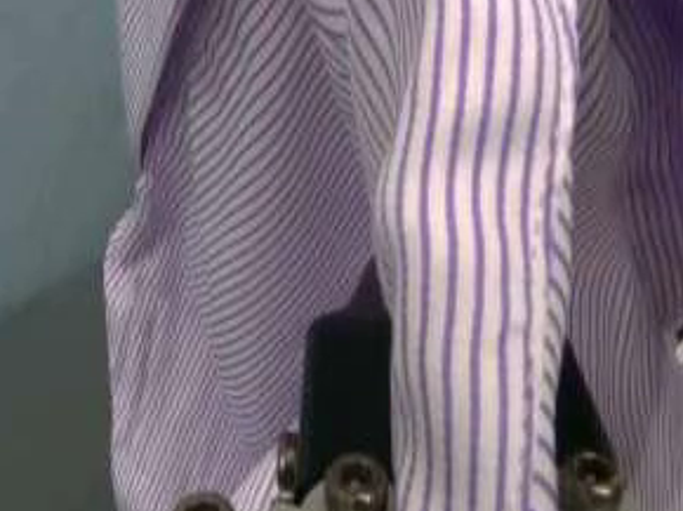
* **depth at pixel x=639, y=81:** 14cm
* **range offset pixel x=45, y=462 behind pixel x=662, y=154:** 31cm
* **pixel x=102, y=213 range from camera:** 58cm
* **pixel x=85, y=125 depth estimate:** 55cm
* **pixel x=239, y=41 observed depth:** 15cm
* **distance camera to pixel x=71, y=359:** 51cm
